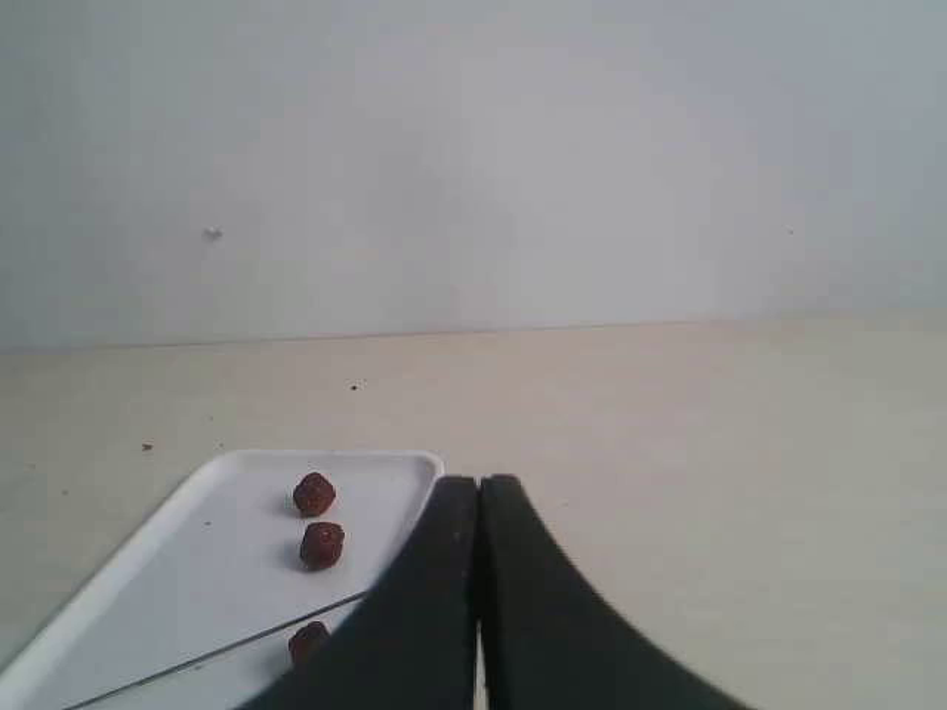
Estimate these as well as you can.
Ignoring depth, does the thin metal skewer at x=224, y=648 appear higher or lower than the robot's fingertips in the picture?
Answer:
The thin metal skewer at x=224, y=648 is lower in the picture.
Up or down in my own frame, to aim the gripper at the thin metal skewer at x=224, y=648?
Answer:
You'd move down.
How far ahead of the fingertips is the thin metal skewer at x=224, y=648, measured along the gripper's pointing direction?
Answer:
Approximately 19.5 cm.
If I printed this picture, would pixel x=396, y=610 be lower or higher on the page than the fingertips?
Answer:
In the picture, pixel x=396, y=610 appears lower than the fingertips.
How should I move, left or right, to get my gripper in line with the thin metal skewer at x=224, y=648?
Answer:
Confirmed: left.
